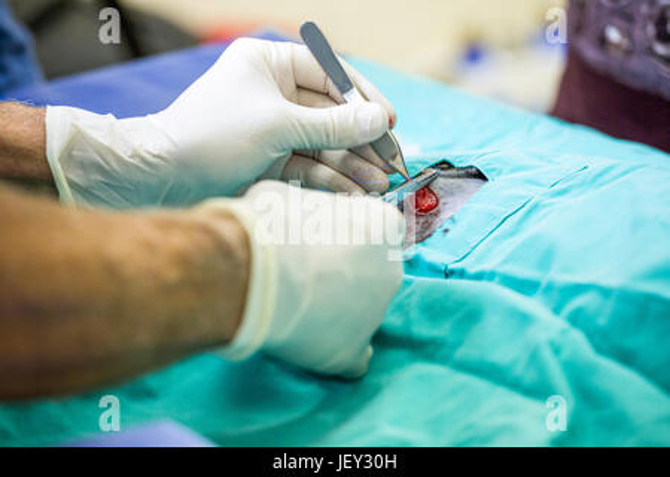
### What's the depth to the glove cuff at pixel 255,288, in mm?
471 mm

### What's the depth to the white latex glove at pixel 225,134, in mm?
601 mm

### Please estimate the real-world length of the glove cuff at pixel 255,288, taking its longest visible dimension. Use mm.
75 mm

### Can I get the width of the white latex glove at pixel 225,134, in mm?
87 mm

